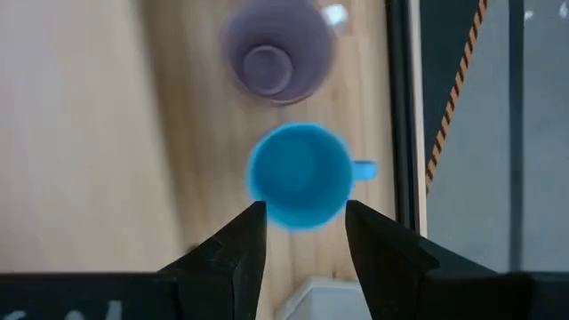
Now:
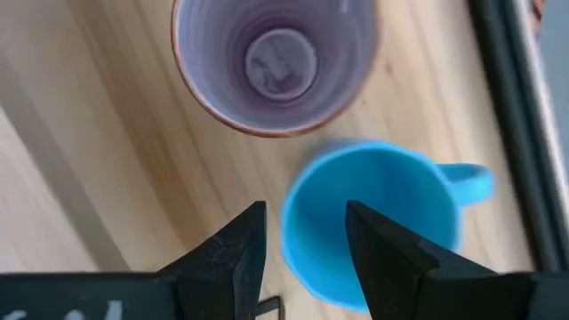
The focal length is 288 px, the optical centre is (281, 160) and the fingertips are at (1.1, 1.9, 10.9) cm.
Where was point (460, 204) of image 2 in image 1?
[357, 178]
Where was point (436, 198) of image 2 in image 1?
[343, 171]
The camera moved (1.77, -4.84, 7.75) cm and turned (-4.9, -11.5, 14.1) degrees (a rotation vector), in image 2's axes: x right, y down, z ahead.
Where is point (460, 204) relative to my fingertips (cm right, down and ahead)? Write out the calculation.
In image 1: (357, 178)
Lens distortion: small
Without the rotation = (357, 178) rotated by (4.9, 11.5, -14.1) degrees = (422, 126)
Shift in y = 126 - 204 = -78 px
Pixels from centre = 126 - 160 = -34 px
Depth = (focal length * move down - pixels from centre * move ahead) / shift = (288 * (-4.84) - (-34) * 7.75) / (-78) = (-1393.92 - (-263.5)) / (-78) = -1130.42 / (-78) = 14.5 cm
Right of the camera: about 9.2 cm
Down from the camera: about 2.2 cm
From the fingertips = (right, down, depth) - fingertips = (9.2, 2.2, 14.5) - (1.1, 1.9, 10.9) = (8.1, 0.3, 3.6) cm
Would closing now pinch that exact spot? no
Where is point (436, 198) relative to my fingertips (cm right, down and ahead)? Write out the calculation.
In image 1: (343, 171)
Lens distortion: small
Without the rotation = (343, 171) rotated by (4.9, 11.5, -14.1) degrees = (405, 122)
Shift in y = 122 - 198 = -76 px
Pixels from centre = 122 - 160 = -38 px
Depth = (focal length * move down - pixels from centre * move ahead) / shift = (288 * (-4.84) - (-38) * 7.75) / (-76) = (-1393.92 - (-294.5)) / (-76) = -1099.42 / (-76) = 14.5 cm
Right of the camera = (x - centre x) * depth / focal length = (436 - 281) * 14.5 / 288 = 7.8 cm
Down from the camera = (y - centre y) * depth / focal length = (198 - 160) * 14.5 / 288 = 1.9 cm
From the fingertips = (right, down, depth) - fingertips = (7.8, 1.9, 14.5) - (1.1, 1.9, 10.9) = (6.7, 0.0, 3.6) cm
Would closing now pinch that exact spot? no
